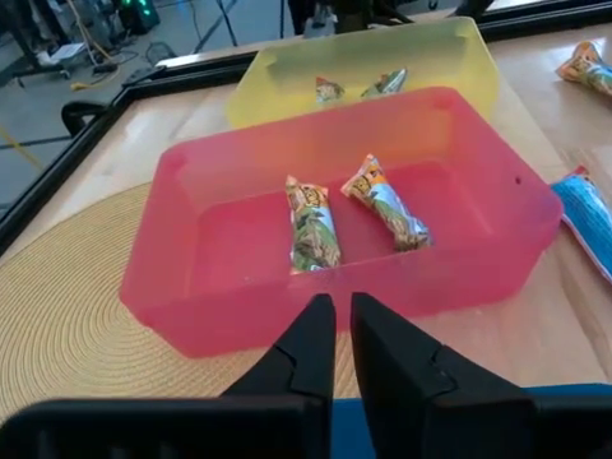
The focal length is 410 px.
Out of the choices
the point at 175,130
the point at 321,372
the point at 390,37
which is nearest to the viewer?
the point at 321,372

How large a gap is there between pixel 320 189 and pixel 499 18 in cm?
40.9

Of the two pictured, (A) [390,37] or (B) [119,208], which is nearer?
(B) [119,208]

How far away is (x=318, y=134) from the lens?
367mm

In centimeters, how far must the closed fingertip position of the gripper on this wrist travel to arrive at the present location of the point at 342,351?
16.3

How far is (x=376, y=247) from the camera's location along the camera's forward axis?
0.318 meters

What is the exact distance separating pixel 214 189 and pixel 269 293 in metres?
0.185

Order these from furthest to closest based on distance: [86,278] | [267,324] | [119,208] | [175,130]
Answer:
[175,130] → [119,208] → [86,278] → [267,324]

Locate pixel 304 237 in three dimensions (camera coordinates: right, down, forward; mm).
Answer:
(-2, 6, 312)

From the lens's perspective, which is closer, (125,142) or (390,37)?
(390,37)

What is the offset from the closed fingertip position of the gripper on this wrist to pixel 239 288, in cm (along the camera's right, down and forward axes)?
(-4.5, 1.2, 11.8)

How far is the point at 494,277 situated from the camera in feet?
0.811

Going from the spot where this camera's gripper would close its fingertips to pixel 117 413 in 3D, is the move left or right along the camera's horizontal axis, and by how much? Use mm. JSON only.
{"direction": "left", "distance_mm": 24}

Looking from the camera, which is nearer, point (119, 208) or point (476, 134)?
point (476, 134)

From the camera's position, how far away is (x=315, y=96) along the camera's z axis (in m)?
0.517

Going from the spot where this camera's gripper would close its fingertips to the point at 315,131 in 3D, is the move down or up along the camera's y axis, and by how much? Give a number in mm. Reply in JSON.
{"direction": "up", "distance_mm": 106}

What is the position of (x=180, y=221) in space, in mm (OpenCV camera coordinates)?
(-106, -7, 346)

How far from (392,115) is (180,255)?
0.704 feet

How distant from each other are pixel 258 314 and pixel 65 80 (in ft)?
14.030

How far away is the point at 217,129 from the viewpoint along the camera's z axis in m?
0.533

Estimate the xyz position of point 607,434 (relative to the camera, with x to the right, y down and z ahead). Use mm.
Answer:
(26, 18, 36)

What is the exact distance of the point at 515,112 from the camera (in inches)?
16.73

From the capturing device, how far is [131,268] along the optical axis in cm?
25.2

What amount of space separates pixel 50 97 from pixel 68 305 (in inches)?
151.56

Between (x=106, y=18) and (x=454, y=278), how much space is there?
4.422m

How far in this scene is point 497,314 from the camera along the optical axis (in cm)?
26.0

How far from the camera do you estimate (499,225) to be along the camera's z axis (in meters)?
0.293
